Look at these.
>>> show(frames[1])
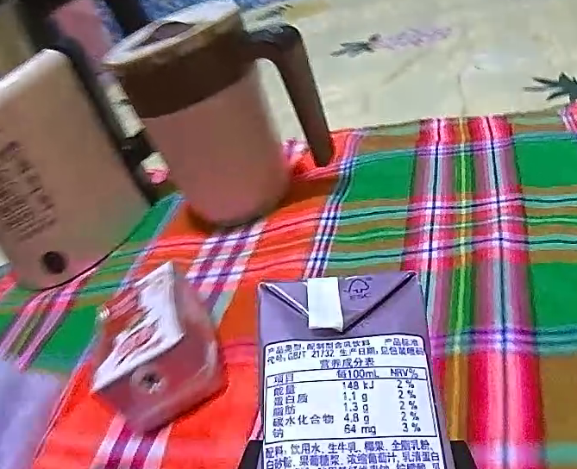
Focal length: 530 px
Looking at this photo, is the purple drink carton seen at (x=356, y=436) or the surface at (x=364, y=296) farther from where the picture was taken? the surface at (x=364, y=296)
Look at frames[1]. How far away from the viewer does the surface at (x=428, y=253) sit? about 0.265 metres
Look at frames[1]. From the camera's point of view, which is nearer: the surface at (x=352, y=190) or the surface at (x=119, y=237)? the surface at (x=352, y=190)
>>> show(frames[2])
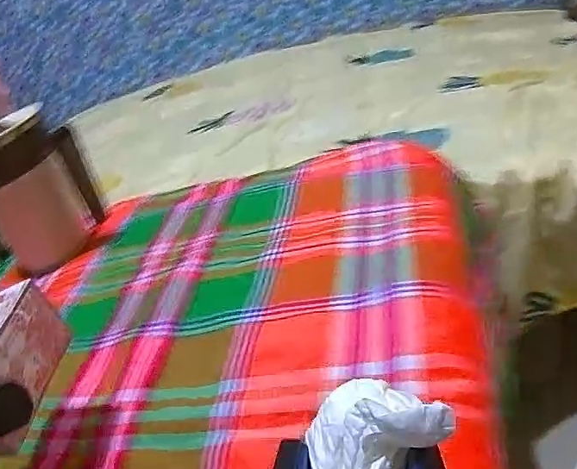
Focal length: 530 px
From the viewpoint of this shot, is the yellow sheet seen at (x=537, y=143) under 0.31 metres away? no
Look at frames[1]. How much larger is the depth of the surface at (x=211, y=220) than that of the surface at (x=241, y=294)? about 0.077 metres
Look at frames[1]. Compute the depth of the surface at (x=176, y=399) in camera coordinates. about 0.227 metres
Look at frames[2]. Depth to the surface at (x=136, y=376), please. about 0.277 metres
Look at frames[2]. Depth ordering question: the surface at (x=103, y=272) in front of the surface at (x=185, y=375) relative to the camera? no
